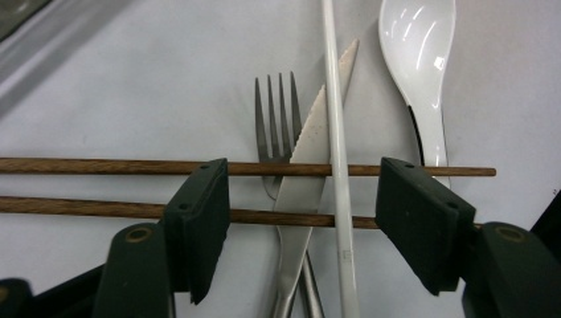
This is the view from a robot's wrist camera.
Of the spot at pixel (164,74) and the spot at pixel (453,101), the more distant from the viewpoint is the spot at pixel (453,101).
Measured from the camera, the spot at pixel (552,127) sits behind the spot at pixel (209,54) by 26 millimetres.
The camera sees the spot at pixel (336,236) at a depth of 138 millimetres.
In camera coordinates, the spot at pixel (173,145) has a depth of 140 millimetres.
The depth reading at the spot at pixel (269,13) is 151 millimetres.
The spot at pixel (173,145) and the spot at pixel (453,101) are 155 millimetres apart.
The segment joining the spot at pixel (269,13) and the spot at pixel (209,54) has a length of 39 millimetres.
